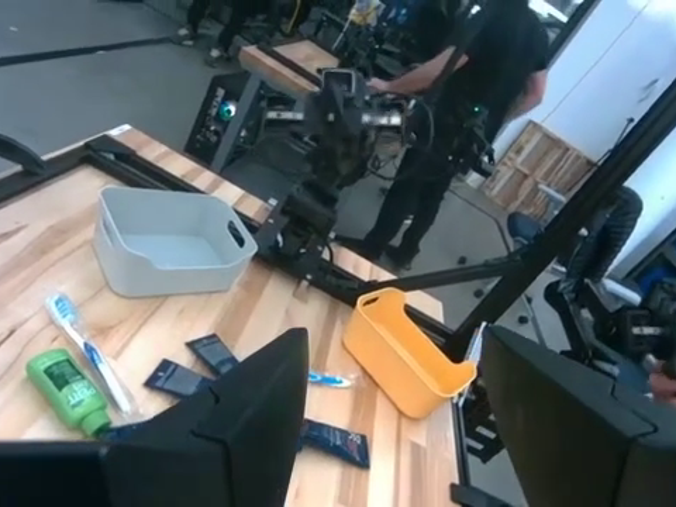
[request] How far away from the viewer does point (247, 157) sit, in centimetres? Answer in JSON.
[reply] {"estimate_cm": 292.6}
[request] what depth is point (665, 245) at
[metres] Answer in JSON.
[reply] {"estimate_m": 4.711}
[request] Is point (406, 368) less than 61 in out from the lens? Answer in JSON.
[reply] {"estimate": true}
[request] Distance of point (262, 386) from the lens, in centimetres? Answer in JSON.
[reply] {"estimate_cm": 7.4}
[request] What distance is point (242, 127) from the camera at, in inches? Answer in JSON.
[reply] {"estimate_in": 91.4}
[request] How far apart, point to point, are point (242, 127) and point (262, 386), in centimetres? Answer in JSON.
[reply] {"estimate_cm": 238.7}
